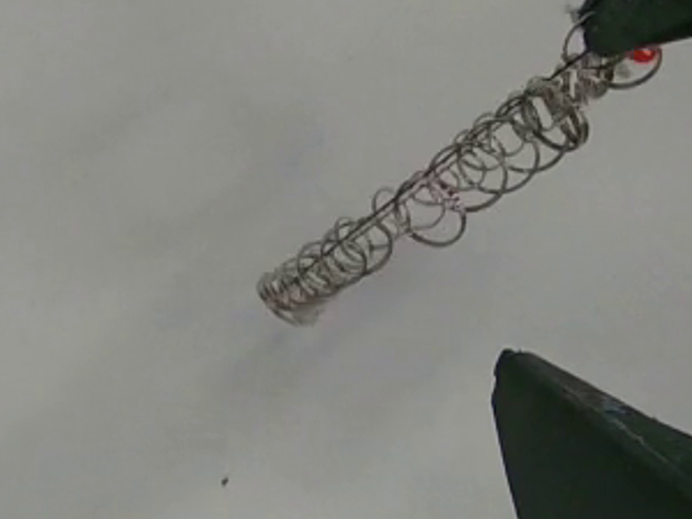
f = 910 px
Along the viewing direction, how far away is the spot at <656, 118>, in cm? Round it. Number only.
53
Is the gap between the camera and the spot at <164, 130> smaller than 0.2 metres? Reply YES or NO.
NO
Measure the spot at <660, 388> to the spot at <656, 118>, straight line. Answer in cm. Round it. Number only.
16
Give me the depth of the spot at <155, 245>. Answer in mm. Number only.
439
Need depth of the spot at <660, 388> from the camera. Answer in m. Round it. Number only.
0.45
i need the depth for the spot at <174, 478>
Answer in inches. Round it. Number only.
15
